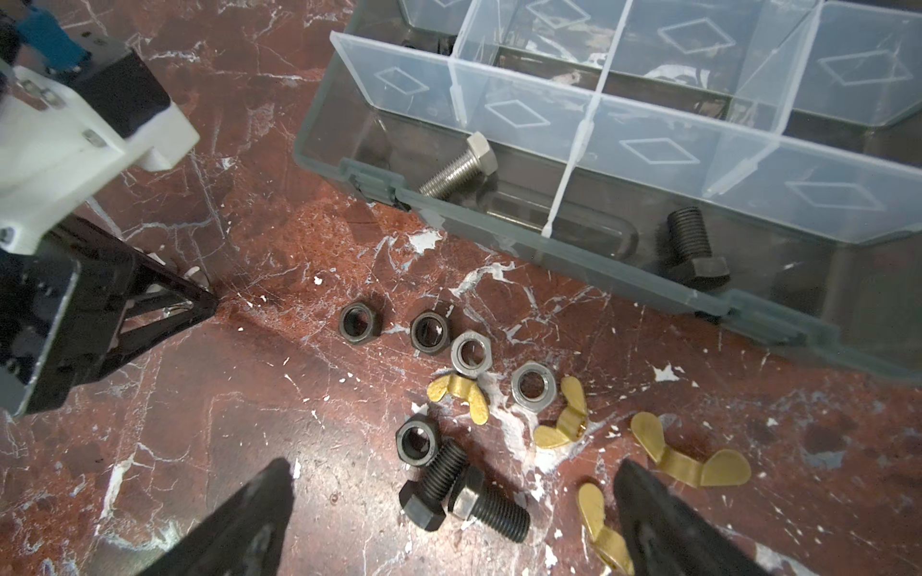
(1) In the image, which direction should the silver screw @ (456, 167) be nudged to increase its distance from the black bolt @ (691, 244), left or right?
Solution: left
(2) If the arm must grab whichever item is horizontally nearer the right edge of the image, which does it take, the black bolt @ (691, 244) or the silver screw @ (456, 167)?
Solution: the black bolt
